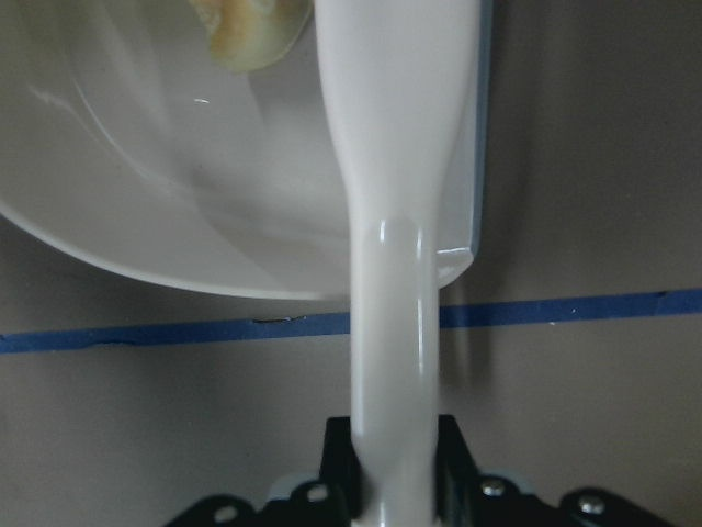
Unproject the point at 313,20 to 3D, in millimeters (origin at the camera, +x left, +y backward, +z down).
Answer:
(13, -174, -84)

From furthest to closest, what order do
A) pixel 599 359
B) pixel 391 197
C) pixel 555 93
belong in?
pixel 599 359, pixel 555 93, pixel 391 197

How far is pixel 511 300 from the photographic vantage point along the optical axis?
0.650 ft

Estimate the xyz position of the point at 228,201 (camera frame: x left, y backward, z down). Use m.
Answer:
(0.047, -0.193, -0.024)

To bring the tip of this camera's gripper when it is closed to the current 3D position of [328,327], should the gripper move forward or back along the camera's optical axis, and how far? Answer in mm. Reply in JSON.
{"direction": "forward", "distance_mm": 52}

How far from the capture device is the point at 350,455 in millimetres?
134

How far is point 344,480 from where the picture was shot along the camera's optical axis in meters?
0.12

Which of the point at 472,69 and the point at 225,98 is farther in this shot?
the point at 225,98

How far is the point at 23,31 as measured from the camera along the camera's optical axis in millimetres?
190

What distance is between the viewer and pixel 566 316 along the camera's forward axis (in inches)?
7.77

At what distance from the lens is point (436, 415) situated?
0.13 metres

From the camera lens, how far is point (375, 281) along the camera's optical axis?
0.13 meters

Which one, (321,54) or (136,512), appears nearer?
(321,54)

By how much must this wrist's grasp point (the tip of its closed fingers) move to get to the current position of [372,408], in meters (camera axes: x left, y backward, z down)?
(0.007, 0.032, -0.022)

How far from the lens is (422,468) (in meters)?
0.13

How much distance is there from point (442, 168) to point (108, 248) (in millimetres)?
115

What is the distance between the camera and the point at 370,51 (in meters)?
0.12

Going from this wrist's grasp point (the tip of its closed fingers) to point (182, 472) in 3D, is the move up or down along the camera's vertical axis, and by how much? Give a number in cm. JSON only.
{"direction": "down", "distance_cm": 4.2}

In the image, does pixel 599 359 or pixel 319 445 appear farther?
pixel 319 445

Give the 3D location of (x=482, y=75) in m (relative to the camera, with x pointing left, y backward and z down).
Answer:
(-0.044, -0.174, -0.065)

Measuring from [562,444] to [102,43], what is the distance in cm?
24.1

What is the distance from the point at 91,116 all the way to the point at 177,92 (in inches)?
1.32

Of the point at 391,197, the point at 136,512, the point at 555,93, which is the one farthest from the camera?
the point at 136,512

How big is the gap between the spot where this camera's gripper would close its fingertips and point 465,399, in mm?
64

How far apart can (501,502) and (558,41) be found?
14.4 cm

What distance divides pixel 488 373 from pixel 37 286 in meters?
0.20

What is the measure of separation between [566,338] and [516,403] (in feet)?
0.11
